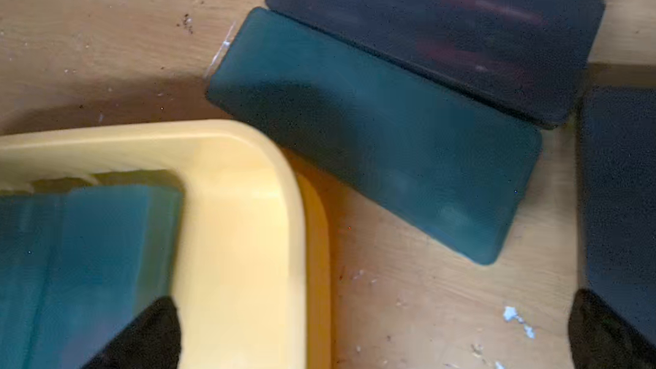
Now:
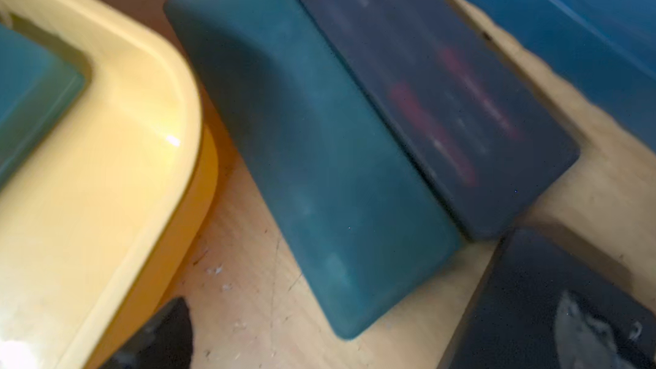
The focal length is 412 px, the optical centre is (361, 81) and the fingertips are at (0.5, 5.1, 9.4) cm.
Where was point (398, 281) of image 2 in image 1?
[508, 195]
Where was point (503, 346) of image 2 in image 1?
[622, 193]
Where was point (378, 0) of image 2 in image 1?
out of view
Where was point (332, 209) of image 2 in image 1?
[426, 172]
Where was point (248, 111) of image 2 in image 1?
[317, 136]
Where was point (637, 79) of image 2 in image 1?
out of view
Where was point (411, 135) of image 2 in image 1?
[456, 75]
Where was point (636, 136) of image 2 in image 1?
out of view
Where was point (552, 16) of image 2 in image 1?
out of view
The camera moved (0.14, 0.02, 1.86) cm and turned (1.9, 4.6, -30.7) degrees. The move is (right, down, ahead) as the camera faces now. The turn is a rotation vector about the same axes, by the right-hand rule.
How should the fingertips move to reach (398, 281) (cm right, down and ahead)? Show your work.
Match in image 1: (508, 195)
Lens distortion: small, but non-square pixels can throw off triangulation
Depth ≈ 18.1 cm
Right of the camera ≈ 1.6 cm
Down from the camera ≈ 8.2 cm
From the fingertips = (right, down, depth) − fingertips = (1.6, 8.2, 18.1) − (0.5, 5.1, 9.4) = (1.1, 3.1, 8.7) cm
Between the fingers? no
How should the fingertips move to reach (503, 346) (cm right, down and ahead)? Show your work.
Match in image 1: (622, 193)
Lens distortion: small, but non-square pixels can throw off triangulation
Depth ≈ 16.8 cm
Right of the camera ≈ 5.8 cm
Down from the camera ≈ 10.1 cm
From the fingertips = (right, down, depth) − fingertips = (5.8, 10.1, 16.8) − (0.5, 5.1, 9.4) = (5.3, 5.0, 7.4) cm
Between the fingers? no
